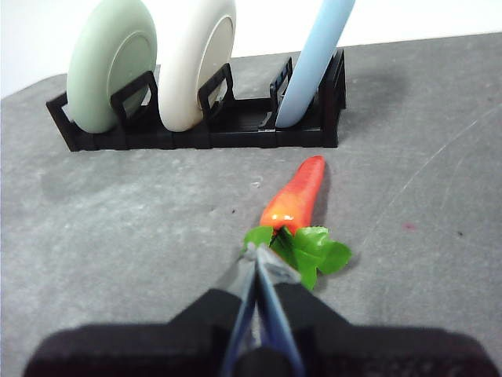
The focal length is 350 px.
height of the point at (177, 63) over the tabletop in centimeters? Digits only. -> 12
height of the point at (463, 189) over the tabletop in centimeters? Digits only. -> 0
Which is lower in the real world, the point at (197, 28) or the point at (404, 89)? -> point at (404, 89)
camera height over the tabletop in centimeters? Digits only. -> 22
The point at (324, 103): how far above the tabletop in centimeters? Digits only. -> 5
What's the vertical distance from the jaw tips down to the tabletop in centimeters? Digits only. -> 12
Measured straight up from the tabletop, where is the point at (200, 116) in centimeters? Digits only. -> 3
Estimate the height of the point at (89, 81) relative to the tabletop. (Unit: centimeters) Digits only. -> 11
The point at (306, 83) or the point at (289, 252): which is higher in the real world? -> point at (306, 83)
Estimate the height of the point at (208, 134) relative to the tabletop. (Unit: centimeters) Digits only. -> 2
